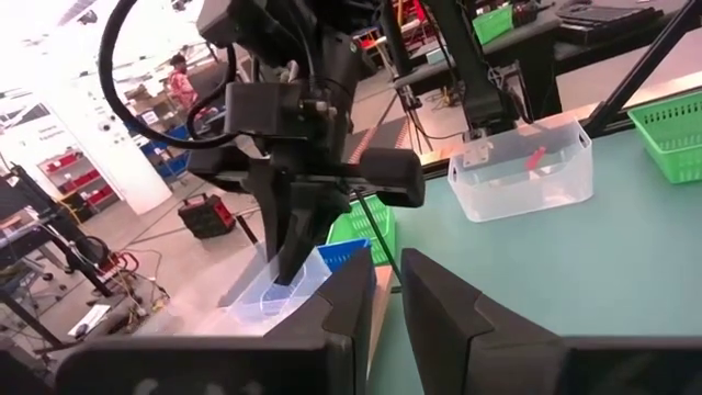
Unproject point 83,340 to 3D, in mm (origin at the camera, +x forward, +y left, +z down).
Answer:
(2682, 2066, 1068)

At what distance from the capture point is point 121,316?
286.6 centimetres

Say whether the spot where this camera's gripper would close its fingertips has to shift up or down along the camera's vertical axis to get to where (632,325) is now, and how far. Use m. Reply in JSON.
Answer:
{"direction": "down", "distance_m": 0.097}

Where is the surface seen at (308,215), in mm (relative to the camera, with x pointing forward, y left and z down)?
(261, 33, 11)

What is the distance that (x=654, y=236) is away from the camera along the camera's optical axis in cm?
39.8

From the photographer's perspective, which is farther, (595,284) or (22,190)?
(22,190)

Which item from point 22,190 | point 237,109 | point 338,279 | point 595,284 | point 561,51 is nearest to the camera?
point 338,279

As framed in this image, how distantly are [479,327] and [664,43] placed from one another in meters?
0.68

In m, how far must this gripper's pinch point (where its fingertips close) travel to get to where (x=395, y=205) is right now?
0.17

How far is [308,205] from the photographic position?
26.1 cm

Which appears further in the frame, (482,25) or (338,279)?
(482,25)

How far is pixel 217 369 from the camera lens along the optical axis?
3.5 centimetres

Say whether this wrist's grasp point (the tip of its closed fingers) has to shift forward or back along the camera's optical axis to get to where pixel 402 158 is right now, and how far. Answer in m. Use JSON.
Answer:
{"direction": "forward", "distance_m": 0.129}

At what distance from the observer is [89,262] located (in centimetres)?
299.3

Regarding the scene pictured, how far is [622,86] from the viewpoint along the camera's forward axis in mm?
564

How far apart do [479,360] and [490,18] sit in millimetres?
1155

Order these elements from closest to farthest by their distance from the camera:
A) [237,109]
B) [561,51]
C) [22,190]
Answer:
1. [237,109]
2. [561,51]
3. [22,190]

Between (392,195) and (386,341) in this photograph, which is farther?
(386,341)

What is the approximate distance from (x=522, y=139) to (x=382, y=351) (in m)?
0.44

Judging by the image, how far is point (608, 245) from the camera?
0.42 meters

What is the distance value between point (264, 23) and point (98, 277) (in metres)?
3.67

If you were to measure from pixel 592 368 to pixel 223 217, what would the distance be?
3.76 metres

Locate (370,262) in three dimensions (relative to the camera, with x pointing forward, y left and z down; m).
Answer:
(0.093, -0.004, 0.016)

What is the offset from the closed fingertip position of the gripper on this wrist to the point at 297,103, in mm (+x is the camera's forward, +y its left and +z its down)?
(111, 45, -79)

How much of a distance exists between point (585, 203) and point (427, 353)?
1.689 ft

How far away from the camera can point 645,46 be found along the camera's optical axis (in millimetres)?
822

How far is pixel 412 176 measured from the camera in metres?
0.23
